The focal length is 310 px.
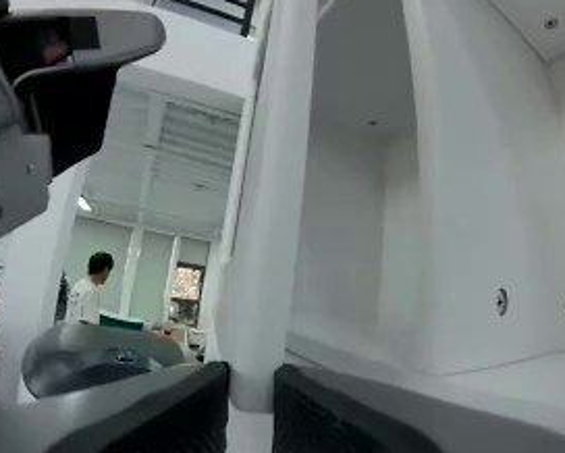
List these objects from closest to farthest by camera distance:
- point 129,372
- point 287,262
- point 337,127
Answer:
1. point 287,262
2. point 337,127
3. point 129,372

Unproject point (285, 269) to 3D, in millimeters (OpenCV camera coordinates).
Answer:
(1, 16, 118)

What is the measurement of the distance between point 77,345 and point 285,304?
0.82 meters

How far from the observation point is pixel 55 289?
122.4 cm

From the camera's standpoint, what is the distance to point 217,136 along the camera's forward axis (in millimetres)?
2348

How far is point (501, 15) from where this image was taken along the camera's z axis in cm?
23.5

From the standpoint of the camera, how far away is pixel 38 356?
614 mm

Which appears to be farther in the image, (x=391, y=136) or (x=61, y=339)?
(x=61, y=339)

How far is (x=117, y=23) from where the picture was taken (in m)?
0.14

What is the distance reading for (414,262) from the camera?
1.428 feet

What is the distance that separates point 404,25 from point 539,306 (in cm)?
28.2

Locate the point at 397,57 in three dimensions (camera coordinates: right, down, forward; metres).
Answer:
(0.137, -0.195, 0.330)

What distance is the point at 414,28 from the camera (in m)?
0.16

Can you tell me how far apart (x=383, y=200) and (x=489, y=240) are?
36.2 centimetres

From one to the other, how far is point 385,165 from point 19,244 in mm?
1439

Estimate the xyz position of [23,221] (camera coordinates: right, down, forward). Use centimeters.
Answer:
(-13.5, -0.2, 13.4)

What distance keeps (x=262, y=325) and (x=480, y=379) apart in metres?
0.10

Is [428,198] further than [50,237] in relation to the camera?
No

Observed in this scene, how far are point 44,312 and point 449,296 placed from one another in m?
1.54

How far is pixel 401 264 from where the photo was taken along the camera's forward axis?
1.489 ft

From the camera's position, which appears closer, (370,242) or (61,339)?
(370,242)

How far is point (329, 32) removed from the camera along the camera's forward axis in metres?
0.31

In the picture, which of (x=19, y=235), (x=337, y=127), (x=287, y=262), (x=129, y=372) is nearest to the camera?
(x=287, y=262)
